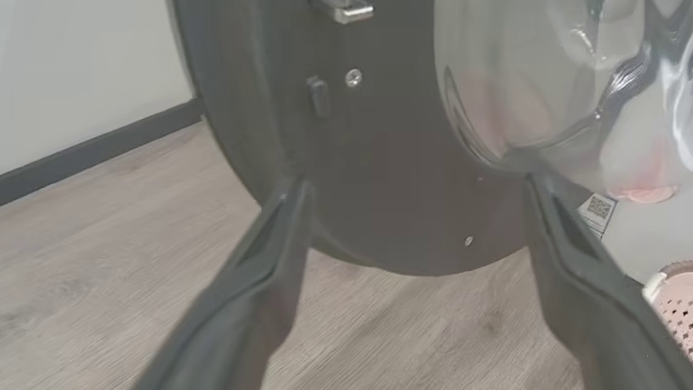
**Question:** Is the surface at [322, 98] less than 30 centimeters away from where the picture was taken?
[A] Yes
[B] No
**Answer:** A

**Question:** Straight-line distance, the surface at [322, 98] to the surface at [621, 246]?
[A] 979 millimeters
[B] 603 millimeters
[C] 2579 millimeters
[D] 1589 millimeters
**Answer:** B

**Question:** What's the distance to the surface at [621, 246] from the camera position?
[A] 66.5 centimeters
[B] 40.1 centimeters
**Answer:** A

